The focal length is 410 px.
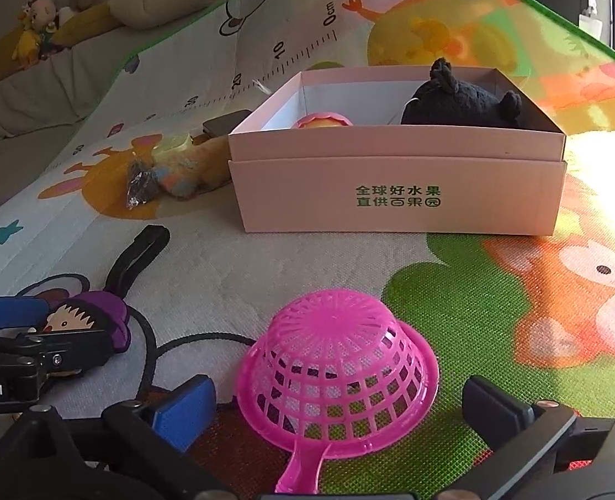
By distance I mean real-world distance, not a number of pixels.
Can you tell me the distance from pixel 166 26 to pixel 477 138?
1235 mm

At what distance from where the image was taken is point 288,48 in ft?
1.921

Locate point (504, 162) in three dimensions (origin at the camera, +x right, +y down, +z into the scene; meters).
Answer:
(0.108, -0.050, 0.206)

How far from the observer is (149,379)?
0.179 meters

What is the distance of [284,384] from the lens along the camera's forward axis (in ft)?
0.402

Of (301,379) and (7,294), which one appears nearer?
(301,379)

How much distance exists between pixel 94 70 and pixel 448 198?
1469 mm

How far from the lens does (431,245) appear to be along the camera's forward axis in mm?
235

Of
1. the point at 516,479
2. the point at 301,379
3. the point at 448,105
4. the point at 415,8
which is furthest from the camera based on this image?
the point at 415,8

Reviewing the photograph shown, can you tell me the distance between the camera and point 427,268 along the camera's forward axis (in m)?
0.219

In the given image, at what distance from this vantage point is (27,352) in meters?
0.136

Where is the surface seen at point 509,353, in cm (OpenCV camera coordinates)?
(9.0, 4.5, 16.3)

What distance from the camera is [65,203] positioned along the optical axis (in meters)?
0.378

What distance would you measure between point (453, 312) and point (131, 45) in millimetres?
1385

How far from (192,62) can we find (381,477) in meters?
0.822

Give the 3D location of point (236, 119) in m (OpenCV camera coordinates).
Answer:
(-0.083, -0.151, 0.454)

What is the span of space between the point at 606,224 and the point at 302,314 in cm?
23.2

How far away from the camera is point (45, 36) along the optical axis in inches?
50.23

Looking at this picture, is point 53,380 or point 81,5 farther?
point 81,5

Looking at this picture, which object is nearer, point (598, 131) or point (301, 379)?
point (301, 379)

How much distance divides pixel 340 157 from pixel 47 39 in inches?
67.89

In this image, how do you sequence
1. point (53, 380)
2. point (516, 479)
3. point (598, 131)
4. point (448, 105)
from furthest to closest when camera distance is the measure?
point (598, 131) > point (448, 105) > point (53, 380) > point (516, 479)

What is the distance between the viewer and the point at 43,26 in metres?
1.256
